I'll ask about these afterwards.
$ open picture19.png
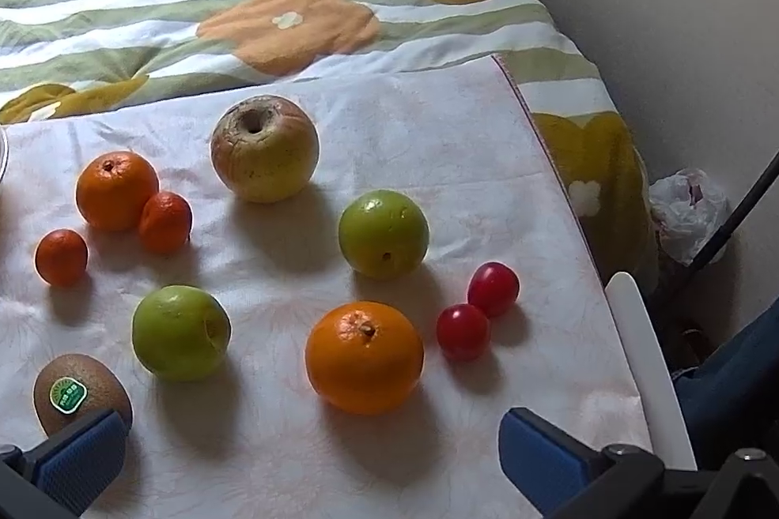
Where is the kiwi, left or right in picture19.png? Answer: left
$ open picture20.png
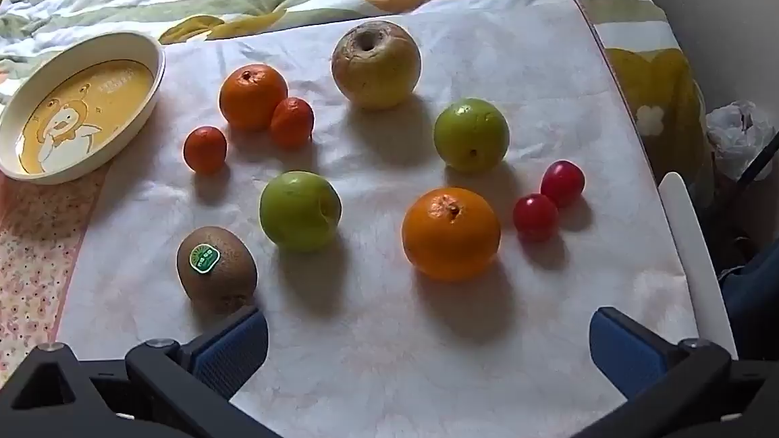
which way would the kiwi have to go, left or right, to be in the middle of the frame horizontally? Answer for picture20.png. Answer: right
